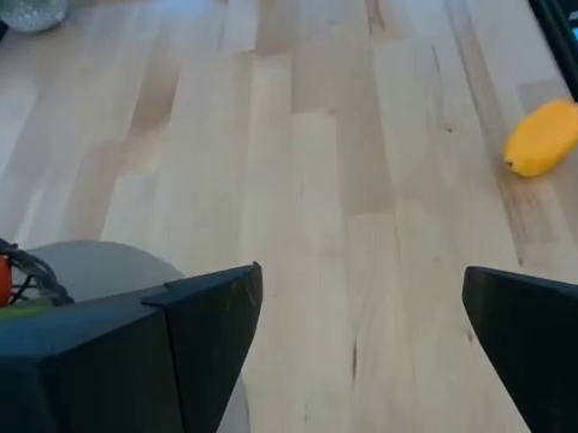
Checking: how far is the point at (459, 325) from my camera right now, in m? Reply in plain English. The distance from the camera to the point at (459, 325) is 0.281 metres.
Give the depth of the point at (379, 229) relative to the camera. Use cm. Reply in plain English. From where the picture was taken, the point at (379, 229) is about 33.4 centimetres away.
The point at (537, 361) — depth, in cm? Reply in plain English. The distance between the lens and the point at (537, 361) is 7.5 centimetres.
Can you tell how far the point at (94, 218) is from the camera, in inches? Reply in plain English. Relative to the camera, the point at (94, 218) sits at a depth of 16.1 inches.
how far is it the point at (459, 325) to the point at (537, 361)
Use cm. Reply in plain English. Taking depth into account, the point at (459, 325) and the point at (537, 361) are 22.6 centimetres apart.
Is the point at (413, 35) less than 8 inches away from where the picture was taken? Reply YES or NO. NO
